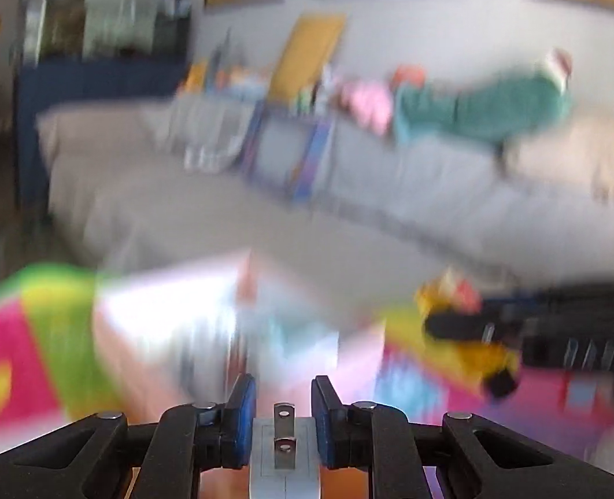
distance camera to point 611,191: 78cm
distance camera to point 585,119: 84cm
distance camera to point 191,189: 132cm
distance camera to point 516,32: 106cm
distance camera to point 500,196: 97cm
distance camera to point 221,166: 158cm
